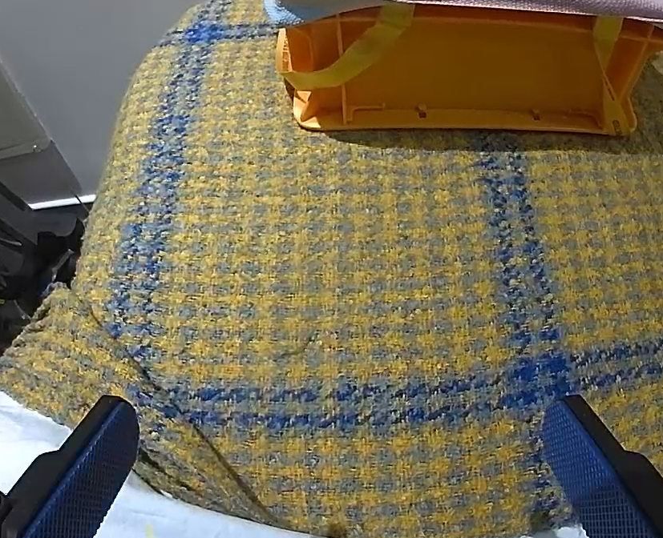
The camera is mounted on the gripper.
From the viewpoint of this photo, the surface at column 357, row 456 is 263 mm away.
From the viewpoint of this photo, the surface at column 128, row 455 is 100 mm away.
The extra depth of the surface at column 212, row 150 over the surface at column 455, row 346 is 84 mm.
The estimated depth of the surface at column 581, row 34 from the camera is 272 mm.
